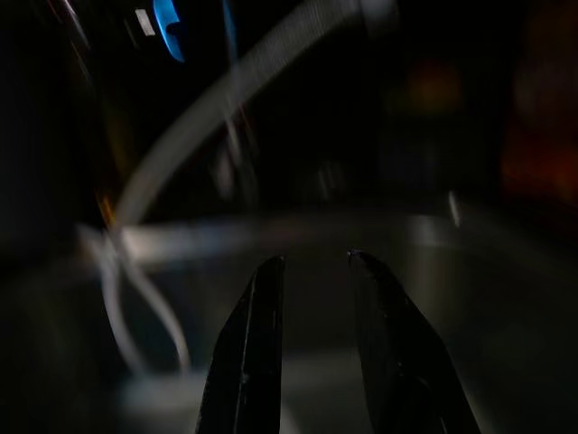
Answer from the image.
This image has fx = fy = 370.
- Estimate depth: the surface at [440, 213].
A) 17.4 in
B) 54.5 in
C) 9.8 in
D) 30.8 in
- A
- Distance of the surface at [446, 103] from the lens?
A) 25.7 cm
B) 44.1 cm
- B
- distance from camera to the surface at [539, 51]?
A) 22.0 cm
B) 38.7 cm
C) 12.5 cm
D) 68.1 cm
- B
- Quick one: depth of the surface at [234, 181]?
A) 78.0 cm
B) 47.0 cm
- B
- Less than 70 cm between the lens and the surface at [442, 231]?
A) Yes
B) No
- A
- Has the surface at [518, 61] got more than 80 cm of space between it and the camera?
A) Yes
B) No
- B
